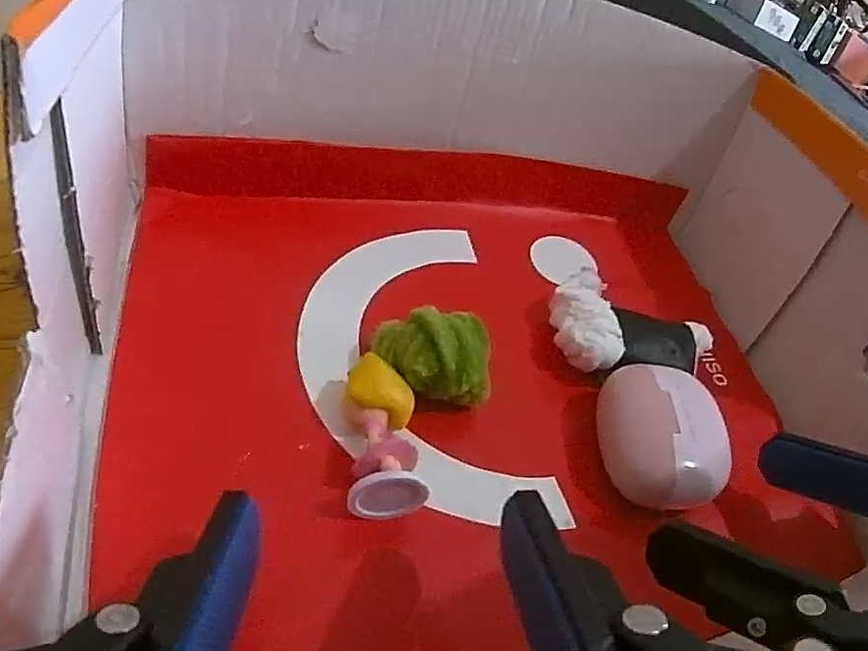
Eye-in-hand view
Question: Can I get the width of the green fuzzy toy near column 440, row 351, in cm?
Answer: 3.5 cm

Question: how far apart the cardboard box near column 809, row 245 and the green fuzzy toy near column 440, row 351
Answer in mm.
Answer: 176 mm

